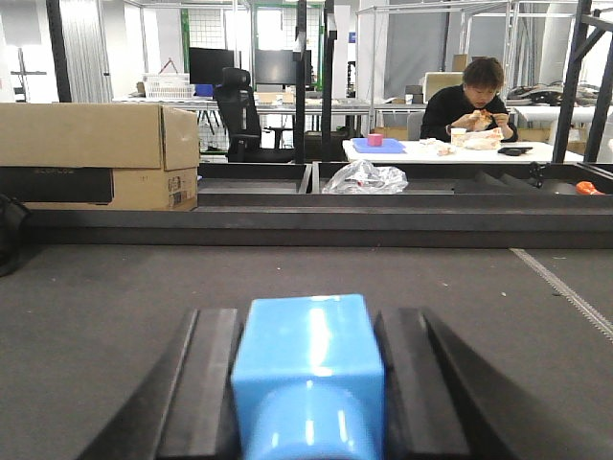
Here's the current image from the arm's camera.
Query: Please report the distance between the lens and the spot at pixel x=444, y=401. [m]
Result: 0.081 metres
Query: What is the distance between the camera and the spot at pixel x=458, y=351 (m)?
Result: 0.092 metres
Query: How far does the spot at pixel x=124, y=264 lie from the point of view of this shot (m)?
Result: 0.902 metres
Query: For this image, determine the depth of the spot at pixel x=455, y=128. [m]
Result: 2.187 metres
